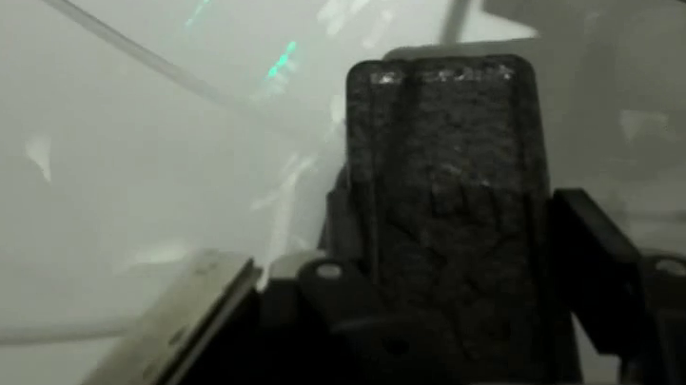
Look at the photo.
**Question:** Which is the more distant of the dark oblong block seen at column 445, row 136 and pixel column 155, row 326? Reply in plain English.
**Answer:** Between the dark oblong block seen at column 445, row 136 and pixel column 155, row 326, the object deeper in the scene is the dark oblong block seen at column 445, row 136.

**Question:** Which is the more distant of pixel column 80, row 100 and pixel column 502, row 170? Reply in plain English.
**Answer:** Between pixel column 80, row 100 and pixel column 502, row 170, the object deeper in the scene is pixel column 80, row 100.

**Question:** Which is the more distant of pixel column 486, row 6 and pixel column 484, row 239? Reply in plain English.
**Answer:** Between pixel column 486, row 6 and pixel column 484, row 239, the object deeper in the scene is pixel column 486, row 6.

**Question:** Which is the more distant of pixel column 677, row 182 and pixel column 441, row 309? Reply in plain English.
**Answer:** Between pixel column 677, row 182 and pixel column 441, row 309, the object deeper in the scene is pixel column 677, row 182.

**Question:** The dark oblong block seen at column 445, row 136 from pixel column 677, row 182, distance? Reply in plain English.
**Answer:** A string stretched from the dark oblong block seen at column 445, row 136 to pixel column 677, row 182 would measure 108 millimeters.

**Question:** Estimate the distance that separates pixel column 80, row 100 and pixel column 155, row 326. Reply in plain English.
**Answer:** The straight-line distance between pixel column 80, row 100 and pixel column 155, row 326 is 118 millimeters.

